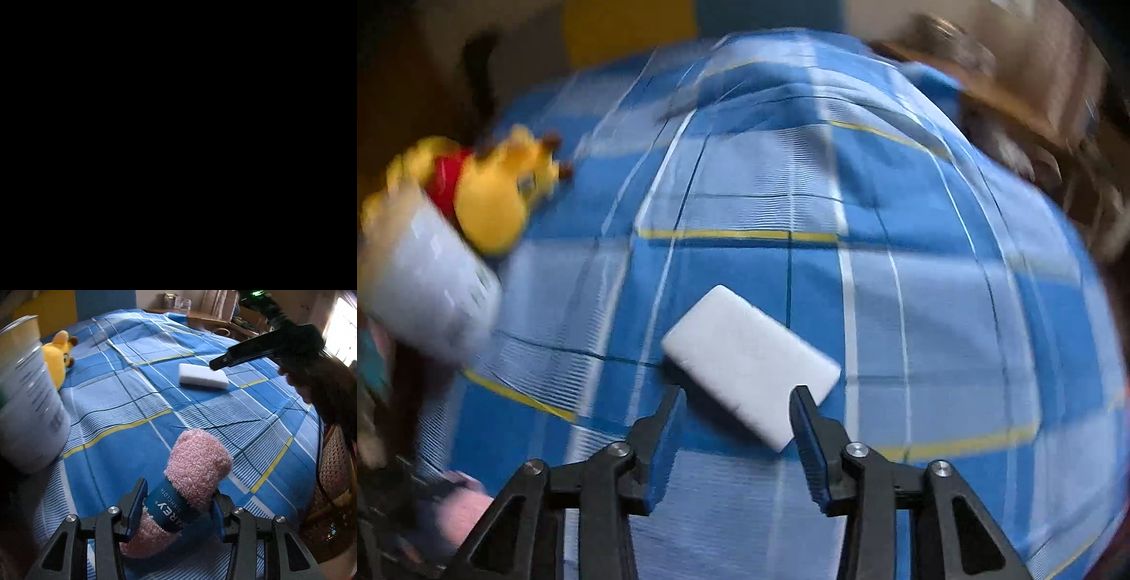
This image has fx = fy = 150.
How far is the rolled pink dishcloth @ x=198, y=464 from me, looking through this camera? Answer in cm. 10 cm
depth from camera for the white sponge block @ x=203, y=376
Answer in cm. 26 cm
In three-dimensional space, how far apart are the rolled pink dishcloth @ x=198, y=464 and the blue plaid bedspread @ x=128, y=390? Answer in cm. 19 cm
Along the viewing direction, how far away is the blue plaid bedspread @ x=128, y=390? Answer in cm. 23 cm
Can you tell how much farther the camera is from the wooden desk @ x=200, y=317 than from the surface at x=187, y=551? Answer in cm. 63 cm
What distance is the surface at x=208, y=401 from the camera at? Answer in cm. 24 cm
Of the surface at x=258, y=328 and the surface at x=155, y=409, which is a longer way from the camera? The surface at x=258, y=328
